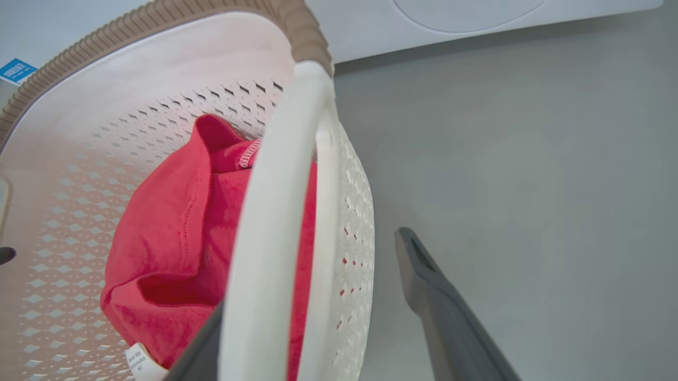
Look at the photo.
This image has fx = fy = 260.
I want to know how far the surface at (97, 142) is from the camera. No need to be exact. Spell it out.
nineteen centimetres
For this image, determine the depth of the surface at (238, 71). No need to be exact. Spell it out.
fourteen centimetres
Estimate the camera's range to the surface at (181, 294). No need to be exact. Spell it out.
fourteen centimetres
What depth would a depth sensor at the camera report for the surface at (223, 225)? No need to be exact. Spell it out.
fifteen centimetres
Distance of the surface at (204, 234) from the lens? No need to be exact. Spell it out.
fifteen centimetres
